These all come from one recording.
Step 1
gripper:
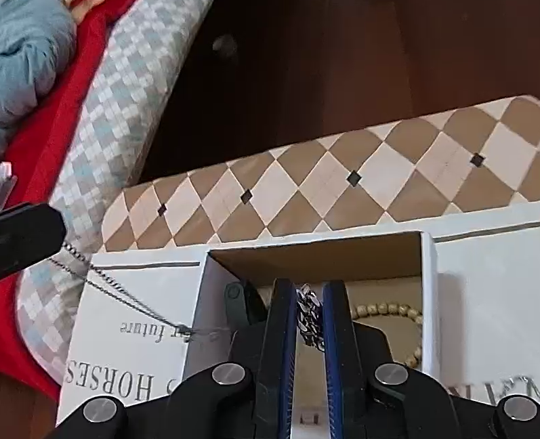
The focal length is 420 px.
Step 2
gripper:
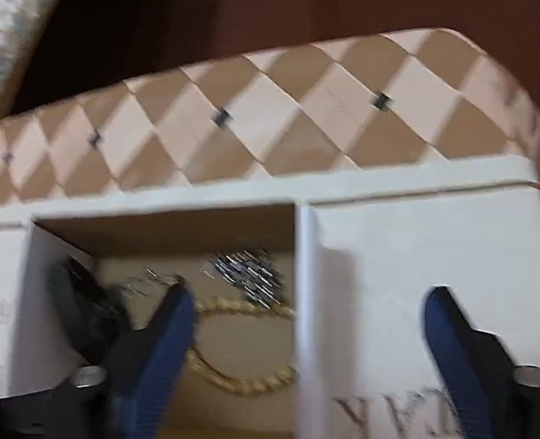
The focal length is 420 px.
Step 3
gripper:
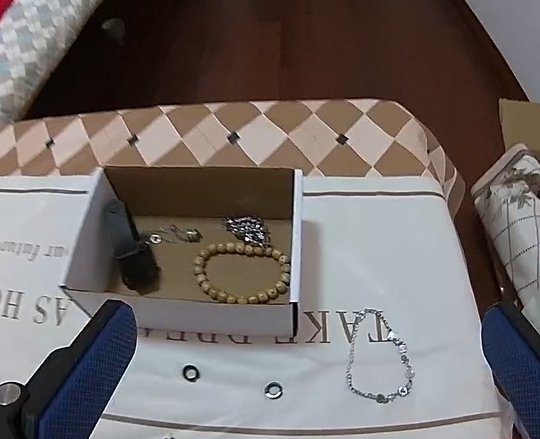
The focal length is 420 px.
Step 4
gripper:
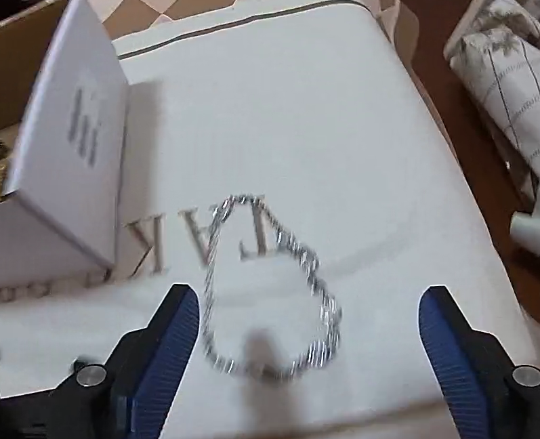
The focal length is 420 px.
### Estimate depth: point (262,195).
Around 18.7 cm.

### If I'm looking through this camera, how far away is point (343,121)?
Around 19.6 cm.

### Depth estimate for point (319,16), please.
Around 23.2 cm.

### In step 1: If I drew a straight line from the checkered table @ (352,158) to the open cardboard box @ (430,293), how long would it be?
Around 20.4 cm.

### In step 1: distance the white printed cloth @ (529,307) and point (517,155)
Around 14.7 cm.

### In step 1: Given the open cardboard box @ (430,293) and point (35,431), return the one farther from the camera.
Point (35,431).

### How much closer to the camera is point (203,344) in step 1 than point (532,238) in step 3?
31.7 cm.

